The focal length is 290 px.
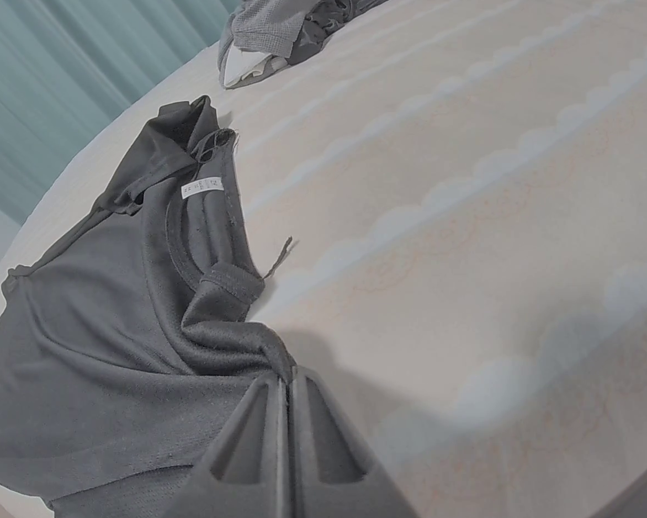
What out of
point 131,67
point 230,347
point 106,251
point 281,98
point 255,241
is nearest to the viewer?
point 230,347

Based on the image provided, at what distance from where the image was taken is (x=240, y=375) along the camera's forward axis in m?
0.111

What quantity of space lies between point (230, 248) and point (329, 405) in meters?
0.105

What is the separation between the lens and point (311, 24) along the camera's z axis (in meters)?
0.283

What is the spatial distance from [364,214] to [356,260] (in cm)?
2.6

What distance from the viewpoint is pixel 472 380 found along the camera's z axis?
0.086 m

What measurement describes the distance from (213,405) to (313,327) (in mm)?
54

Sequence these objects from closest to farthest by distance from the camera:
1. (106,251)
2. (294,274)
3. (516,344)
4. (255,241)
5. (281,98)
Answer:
1. (516,344)
2. (294,274)
3. (255,241)
4. (106,251)
5. (281,98)

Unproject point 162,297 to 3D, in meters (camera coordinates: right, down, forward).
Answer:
(-0.086, 0.023, 0.139)

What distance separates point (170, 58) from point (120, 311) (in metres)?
1.591

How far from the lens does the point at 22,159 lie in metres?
1.243

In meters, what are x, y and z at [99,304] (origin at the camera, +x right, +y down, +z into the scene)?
(-0.168, 0.039, 0.177)

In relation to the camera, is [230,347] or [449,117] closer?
[230,347]

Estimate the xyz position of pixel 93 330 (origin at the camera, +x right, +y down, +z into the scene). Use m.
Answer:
(-0.160, 0.056, 0.162)

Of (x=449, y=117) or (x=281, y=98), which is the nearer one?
(x=449, y=117)

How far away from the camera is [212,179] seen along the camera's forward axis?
20.7cm

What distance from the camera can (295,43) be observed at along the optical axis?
28.9cm

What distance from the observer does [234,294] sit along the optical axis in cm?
12.9

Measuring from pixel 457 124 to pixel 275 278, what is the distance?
0.132 m

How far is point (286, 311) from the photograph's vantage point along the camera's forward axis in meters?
0.131

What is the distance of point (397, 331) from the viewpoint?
10.5 centimetres

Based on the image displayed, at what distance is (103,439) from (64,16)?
6.162 ft

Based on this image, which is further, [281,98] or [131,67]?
[131,67]
